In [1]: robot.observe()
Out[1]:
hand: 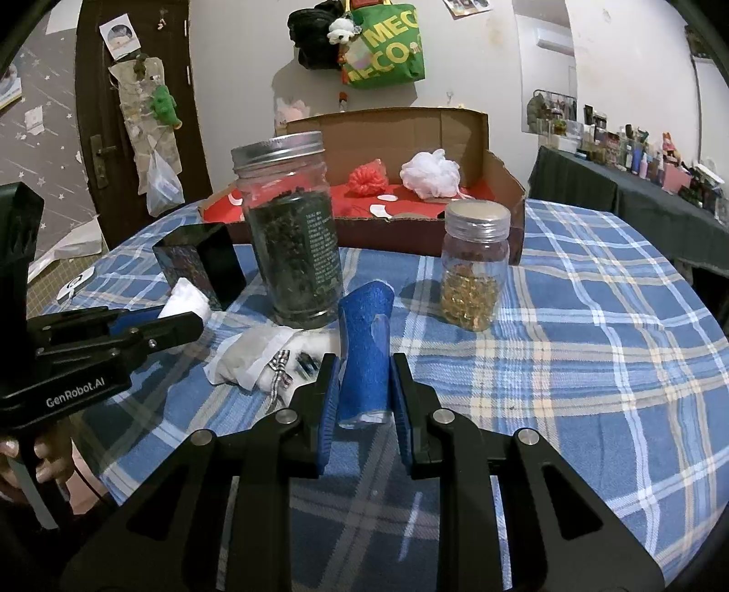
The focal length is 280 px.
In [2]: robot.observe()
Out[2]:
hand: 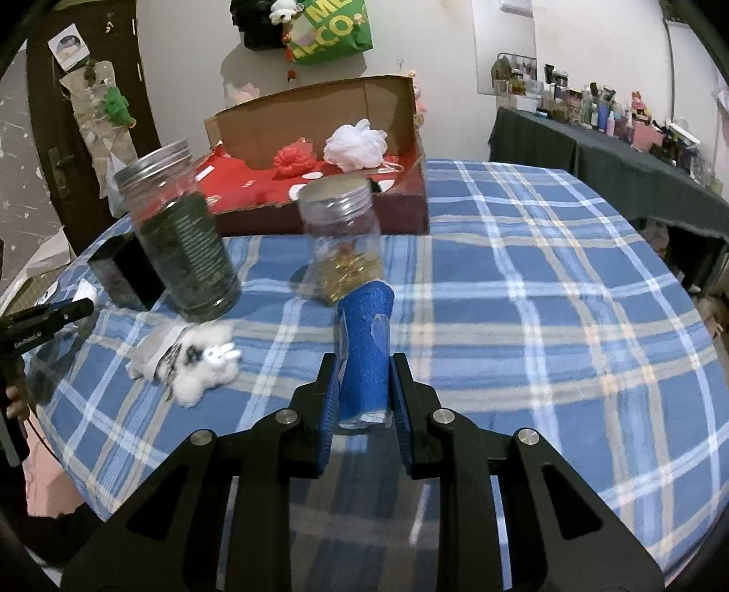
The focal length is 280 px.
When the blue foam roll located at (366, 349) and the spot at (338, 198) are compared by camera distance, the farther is the spot at (338, 198).
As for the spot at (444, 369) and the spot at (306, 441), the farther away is the spot at (444, 369).
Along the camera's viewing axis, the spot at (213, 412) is 13.3 cm out.
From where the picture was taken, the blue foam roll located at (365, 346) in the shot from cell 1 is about 11.6 cm away.
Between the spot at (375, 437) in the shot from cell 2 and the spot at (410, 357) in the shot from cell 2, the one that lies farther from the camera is the spot at (410, 357) in the shot from cell 2.
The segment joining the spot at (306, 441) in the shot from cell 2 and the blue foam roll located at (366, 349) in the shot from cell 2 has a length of 5.1 cm.
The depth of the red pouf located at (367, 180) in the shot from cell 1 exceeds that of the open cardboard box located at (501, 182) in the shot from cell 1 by 12.5 cm.
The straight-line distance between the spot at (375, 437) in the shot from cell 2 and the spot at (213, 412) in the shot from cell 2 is 9.2 cm.
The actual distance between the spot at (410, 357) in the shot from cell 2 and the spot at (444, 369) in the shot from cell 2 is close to 2.0 cm.
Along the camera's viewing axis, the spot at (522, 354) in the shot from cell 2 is 13.6 cm out.
